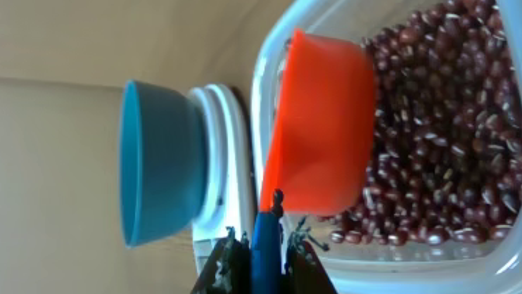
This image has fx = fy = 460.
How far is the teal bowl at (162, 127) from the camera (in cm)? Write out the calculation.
Actual size ≈ 13.9 cm
Edges: (163, 87), (163, 237)
Size in pixels = 237 - 87 = 150 px
Distance from the camera = focal length * actual size / size in pixels = 460 * 13.9 / 150 = 42.6 cm
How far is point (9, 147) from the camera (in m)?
1.07
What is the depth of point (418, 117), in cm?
18.6
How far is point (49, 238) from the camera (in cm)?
109.0
